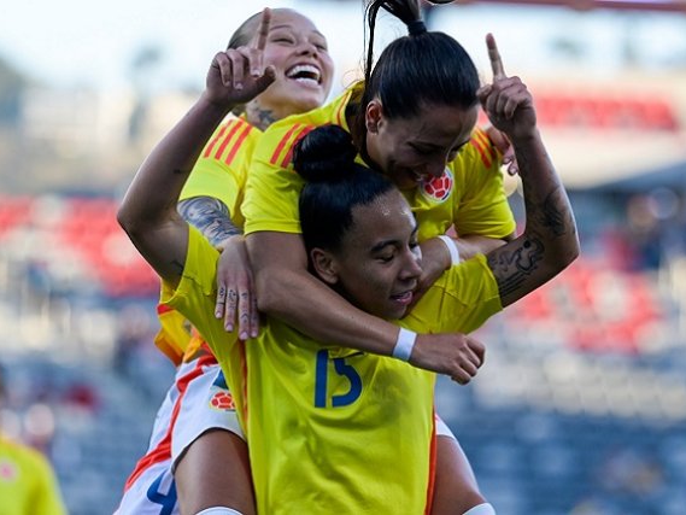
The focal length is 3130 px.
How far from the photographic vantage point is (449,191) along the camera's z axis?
25.0ft

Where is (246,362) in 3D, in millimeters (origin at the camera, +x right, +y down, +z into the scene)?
(-224, 243, 7256)

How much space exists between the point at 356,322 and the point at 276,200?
429mm

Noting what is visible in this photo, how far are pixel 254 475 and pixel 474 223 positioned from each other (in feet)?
3.62

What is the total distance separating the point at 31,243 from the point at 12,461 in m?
24.2

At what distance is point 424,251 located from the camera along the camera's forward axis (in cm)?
743

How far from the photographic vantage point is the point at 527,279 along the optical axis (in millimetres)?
7461

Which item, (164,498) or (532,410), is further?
(532,410)

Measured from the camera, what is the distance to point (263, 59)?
6.71 m

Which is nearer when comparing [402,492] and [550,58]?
[402,492]

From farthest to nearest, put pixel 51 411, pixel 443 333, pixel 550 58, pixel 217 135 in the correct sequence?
pixel 550 58
pixel 51 411
pixel 217 135
pixel 443 333

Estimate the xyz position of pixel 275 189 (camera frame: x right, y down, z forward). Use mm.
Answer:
(-156, -156, 7216)

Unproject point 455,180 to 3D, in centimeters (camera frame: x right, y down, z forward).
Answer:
(28, -19, 770)

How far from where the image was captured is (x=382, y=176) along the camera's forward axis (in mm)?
7124

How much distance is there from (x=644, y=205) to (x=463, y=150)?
35285mm

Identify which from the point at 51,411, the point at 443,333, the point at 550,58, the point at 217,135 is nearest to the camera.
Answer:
the point at 443,333

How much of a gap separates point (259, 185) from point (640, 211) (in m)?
35.6

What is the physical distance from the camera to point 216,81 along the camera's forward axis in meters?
6.61

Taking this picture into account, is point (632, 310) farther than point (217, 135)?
Yes

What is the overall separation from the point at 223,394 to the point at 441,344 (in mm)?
1008

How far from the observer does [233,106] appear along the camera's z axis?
6694mm

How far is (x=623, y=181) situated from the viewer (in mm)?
43344

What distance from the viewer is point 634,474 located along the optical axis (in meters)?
25.3
